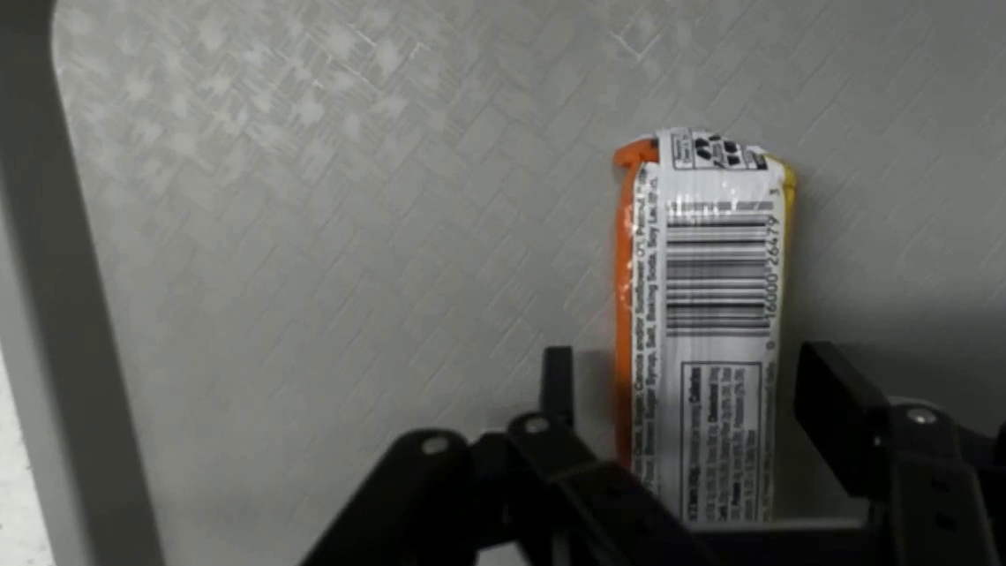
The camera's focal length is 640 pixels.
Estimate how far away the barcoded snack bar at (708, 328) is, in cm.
15.4
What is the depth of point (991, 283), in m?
0.176
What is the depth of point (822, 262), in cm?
17.8
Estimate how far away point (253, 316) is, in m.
0.185
